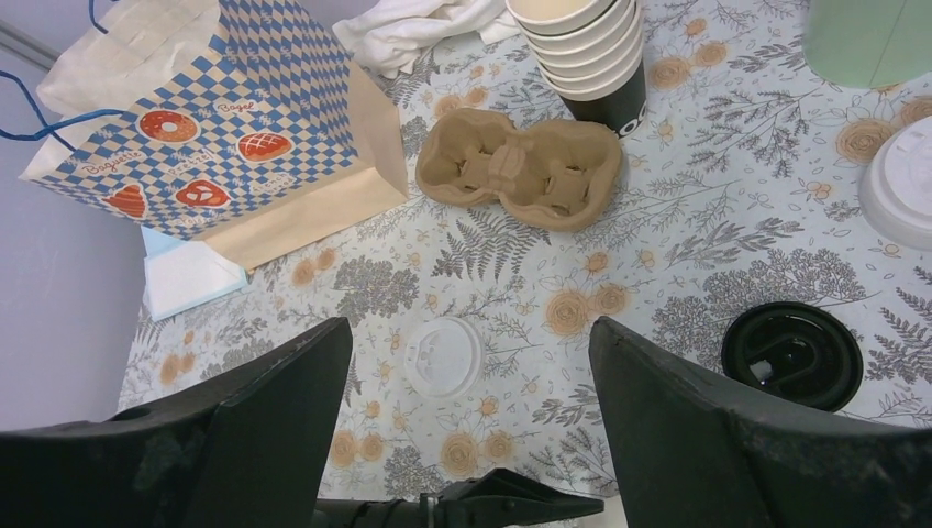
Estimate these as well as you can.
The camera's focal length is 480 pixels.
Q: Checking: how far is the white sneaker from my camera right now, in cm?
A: I don't see a white sneaker.
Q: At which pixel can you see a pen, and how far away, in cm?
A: I don't see the pen anywhere in the frame.
Q: Find a single white lid and give the pixel.
A: (x=441, y=354)
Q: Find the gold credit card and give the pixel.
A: I can't answer that: there isn't a gold credit card in the photo.
